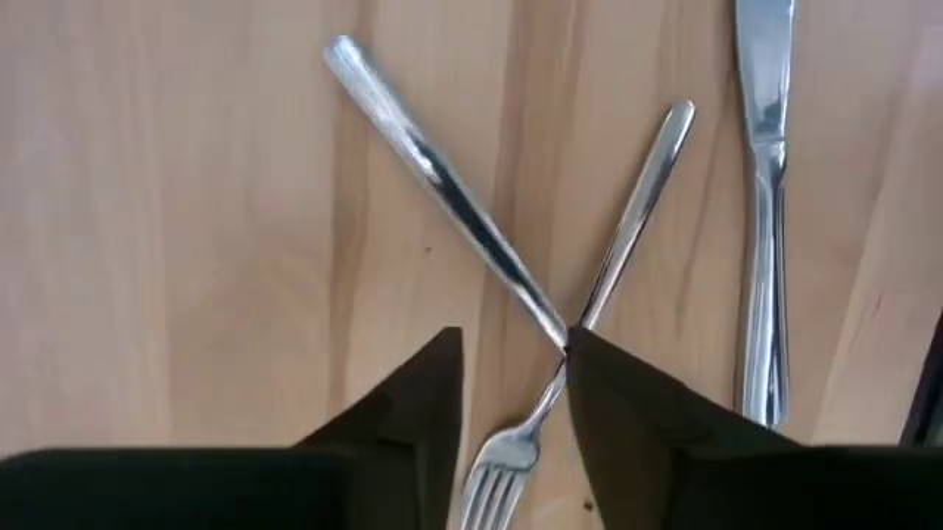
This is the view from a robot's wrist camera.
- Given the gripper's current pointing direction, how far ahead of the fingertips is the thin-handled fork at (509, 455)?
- Depth-wise, along the approach, the thin-handled fork at (509, 455) lies in front of the fingers by 36 mm.
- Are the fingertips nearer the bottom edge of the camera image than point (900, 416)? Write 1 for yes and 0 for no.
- 0.
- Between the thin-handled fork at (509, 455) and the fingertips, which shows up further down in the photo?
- The thin-handled fork at (509, 455) is further down in the photo.
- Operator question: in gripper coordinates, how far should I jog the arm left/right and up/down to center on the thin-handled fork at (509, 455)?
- In the gripper's own frame, pointing the fingers straight at the thin-handled fork at (509, 455) calls for a shift of 1 mm right and 61 mm down.
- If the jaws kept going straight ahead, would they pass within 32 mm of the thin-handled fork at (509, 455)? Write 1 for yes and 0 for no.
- 0
